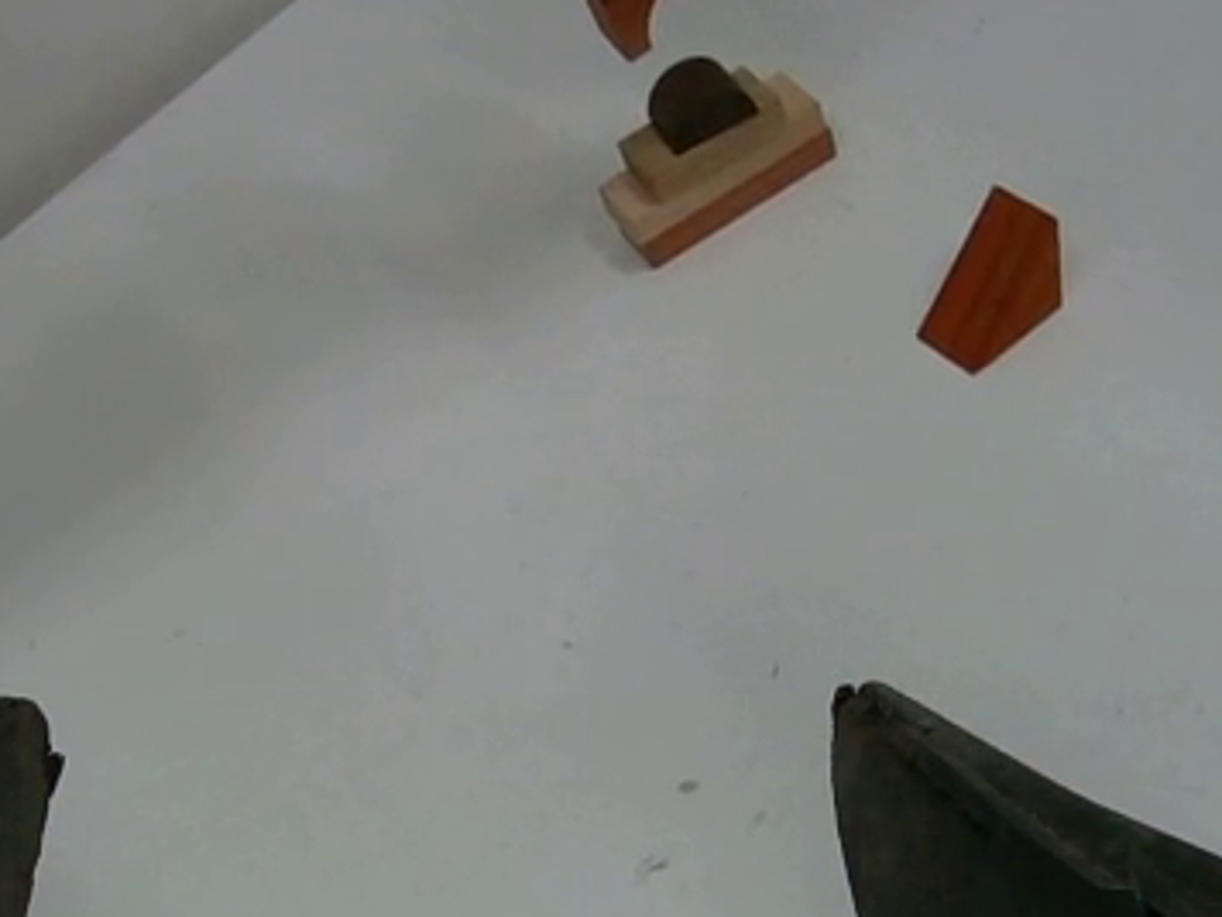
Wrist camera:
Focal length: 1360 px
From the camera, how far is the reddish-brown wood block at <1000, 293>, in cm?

46.0 cm.

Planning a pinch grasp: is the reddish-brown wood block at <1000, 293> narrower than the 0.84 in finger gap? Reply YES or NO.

NO

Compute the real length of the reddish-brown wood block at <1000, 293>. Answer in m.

About 0.058 m, I think.

